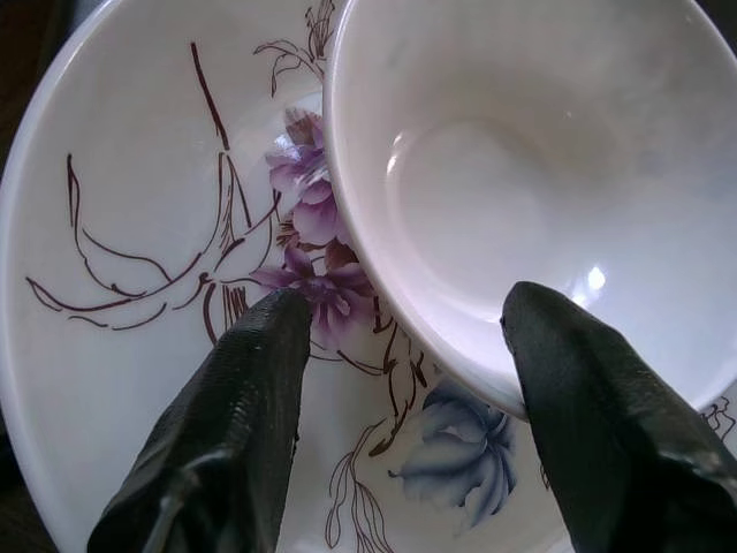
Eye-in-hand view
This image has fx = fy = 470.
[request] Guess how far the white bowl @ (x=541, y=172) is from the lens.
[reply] 15.1 centimeters
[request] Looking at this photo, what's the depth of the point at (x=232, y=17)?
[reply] 12.7 centimeters
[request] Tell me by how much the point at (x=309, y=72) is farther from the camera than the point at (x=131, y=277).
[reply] 2.7 centimeters
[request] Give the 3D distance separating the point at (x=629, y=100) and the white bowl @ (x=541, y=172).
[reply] 3.3 centimeters
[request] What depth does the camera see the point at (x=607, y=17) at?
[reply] 13.0 centimeters
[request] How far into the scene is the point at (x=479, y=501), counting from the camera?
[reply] 13.7 centimeters
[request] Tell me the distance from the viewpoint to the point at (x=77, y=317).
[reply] 10.4 centimeters
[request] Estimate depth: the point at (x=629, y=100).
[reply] 14.3 centimeters
